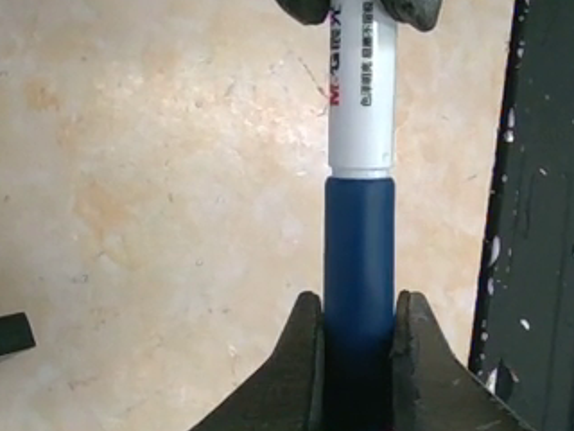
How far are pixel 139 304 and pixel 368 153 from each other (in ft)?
0.704

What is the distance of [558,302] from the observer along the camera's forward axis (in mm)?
380

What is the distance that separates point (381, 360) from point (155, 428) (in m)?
0.208

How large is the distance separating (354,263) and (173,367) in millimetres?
210

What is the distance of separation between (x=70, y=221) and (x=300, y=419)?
0.782 ft

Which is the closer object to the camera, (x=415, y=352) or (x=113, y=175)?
(x=415, y=352)

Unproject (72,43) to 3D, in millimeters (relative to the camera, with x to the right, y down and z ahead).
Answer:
(-85, -68, 319)

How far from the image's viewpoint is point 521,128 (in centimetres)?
38.8

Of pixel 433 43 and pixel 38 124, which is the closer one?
pixel 38 124

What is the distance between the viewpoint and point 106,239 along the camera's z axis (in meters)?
0.313

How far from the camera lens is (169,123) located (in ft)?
1.075

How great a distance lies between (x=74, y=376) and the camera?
0.994 ft

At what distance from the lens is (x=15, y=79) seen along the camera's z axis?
0.310m

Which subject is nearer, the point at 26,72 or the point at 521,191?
the point at 26,72

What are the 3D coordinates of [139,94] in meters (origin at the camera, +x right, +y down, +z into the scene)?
(-0.060, -0.050, 0.325)

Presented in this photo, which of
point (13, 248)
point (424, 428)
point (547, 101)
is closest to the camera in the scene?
point (424, 428)

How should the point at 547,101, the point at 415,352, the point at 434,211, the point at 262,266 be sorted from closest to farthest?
the point at 415,352
the point at 262,266
the point at 434,211
the point at 547,101

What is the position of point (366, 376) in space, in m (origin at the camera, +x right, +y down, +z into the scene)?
(0.013, 0.025, 0.122)

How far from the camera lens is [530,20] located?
398 millimetres

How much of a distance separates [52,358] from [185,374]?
0.166 ft

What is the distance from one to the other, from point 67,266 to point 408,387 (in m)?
0.233

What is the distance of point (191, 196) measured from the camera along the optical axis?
1.073 ft

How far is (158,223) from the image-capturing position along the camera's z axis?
0.321 metres
